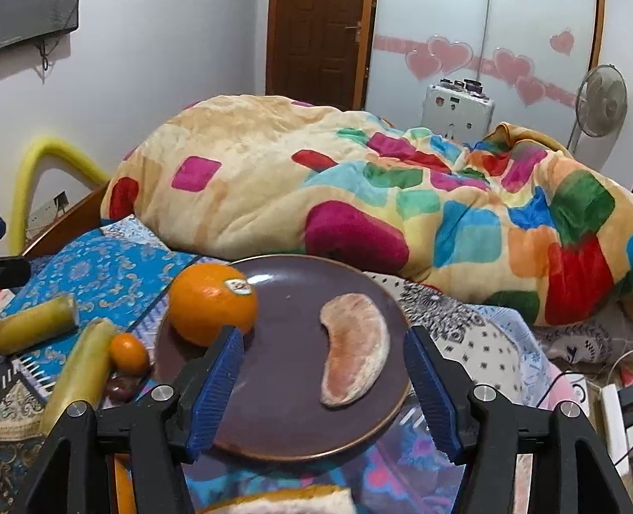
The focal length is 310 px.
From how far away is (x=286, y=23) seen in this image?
2.06 meters

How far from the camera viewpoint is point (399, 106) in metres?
1.75

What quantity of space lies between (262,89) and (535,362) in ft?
9.23

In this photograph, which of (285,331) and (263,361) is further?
(285,331)

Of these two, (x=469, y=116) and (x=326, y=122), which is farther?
(x=469, y=116)

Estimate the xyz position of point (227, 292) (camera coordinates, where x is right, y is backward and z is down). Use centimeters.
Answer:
(-6.0, -20.4, 2.4)

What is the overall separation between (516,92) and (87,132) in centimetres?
232.8

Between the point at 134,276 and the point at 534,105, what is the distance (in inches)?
84.33

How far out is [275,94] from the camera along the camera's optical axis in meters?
2.49

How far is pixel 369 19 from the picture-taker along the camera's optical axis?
56.72 inches

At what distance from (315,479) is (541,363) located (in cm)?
34.7

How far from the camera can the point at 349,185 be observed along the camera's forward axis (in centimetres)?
48.2

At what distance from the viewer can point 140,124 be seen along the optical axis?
135.3 cm

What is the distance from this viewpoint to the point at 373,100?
5.867ft

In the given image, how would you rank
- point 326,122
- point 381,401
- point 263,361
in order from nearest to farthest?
point 381,401, point 263,361, point 326,122

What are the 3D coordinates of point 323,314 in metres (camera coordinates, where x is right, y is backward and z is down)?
(0.006, -0.254, 0.047)

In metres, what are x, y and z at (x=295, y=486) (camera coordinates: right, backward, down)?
(-0.013, -0.149, 0.137)

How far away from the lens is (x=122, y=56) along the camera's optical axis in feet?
3.44

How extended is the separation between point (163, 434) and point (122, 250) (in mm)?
326

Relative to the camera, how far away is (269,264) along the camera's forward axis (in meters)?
0.29

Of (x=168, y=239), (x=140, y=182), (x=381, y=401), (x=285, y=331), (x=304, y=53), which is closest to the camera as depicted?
(x=381, y=401)

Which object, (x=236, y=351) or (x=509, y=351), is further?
(x=509, y=351)

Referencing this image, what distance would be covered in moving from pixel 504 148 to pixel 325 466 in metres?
1.04
